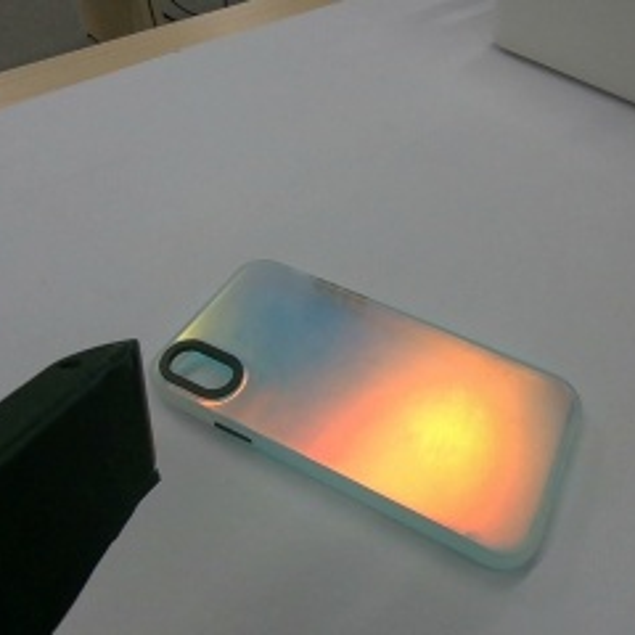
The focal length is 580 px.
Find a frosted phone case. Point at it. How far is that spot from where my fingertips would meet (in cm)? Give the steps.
Where the fingertips would meet: pixel (432, 356), depth ≈ 11.4 cm
Frosted phone case: pixel (414, 416), depth ≈ 20.4 cm
Ahead = object depth − fingertip depth = 20.4 − 11.4 = 9.0 cm
Right of the fingertips ≈ 0.1 cm
Down from the fingertips ≈ 2.7 cm
Distance = √(ahead² + right² + down²) = √(9.0² + 0.1² + 2.7²) = 9.4 cm
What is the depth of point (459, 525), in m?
0.18
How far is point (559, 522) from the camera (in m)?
0.18
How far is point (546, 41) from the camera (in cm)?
37.9
